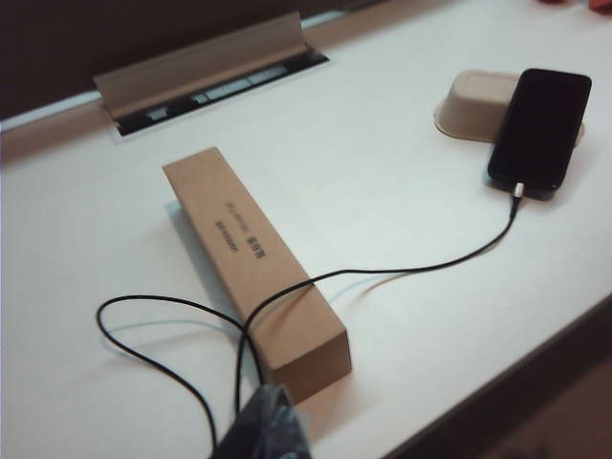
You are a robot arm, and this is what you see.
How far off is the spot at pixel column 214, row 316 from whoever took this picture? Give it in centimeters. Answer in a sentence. The camera is separated from the spot at pixel column 214, row 316 by 43.0 cm.
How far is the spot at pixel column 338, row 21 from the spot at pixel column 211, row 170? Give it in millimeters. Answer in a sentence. distance from the spot at pixel column 338, row 21 to the spot at pixel column 211, row 170 is roughly 550 mm
